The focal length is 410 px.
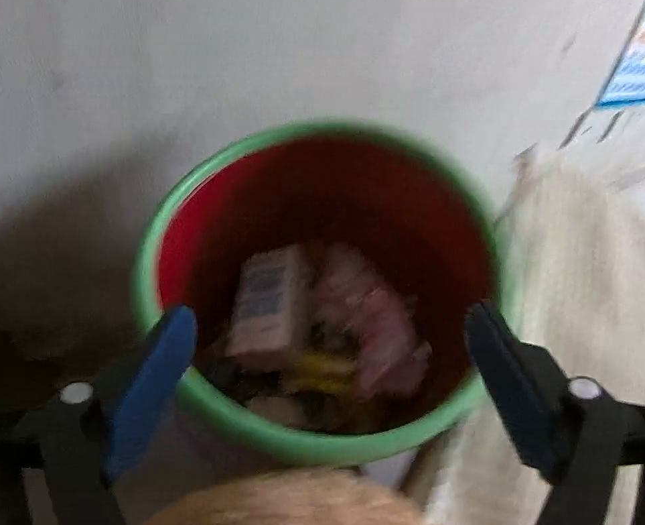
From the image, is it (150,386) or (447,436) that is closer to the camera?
(150,386)

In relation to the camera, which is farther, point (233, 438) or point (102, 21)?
point (102, 21)

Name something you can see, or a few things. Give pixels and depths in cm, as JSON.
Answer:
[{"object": "pink wrapper", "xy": [375, 320], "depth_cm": 36.2}]

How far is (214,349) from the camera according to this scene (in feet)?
1.275

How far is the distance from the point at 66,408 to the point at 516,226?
34.3cm

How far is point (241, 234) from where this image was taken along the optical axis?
36.4 cm

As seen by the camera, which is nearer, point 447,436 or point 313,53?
point 447,436

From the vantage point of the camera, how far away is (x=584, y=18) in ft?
1.285

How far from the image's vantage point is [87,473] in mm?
57

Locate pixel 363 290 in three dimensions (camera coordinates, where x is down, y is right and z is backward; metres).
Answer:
(0.026, 0.037, -0.378)

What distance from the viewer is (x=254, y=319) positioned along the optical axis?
0.342 meters

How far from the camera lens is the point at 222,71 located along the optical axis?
0.296 m

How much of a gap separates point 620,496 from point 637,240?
270 millimetres

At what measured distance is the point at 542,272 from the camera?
0.304 m

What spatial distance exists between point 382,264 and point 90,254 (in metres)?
0.314

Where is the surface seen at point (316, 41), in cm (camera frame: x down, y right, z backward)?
(-18.1, -0.6, -30.6)

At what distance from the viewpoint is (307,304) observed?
0.386m

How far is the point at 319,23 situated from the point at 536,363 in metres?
0.304
